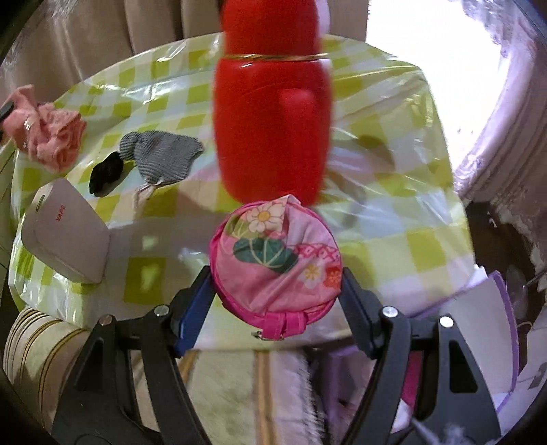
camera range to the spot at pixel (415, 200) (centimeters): 25.6
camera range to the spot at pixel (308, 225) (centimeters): 12.5
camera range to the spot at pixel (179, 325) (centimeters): 7.2
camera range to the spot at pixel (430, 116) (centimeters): 24.2
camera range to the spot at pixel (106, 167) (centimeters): 26.9
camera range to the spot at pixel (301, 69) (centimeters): 13.5
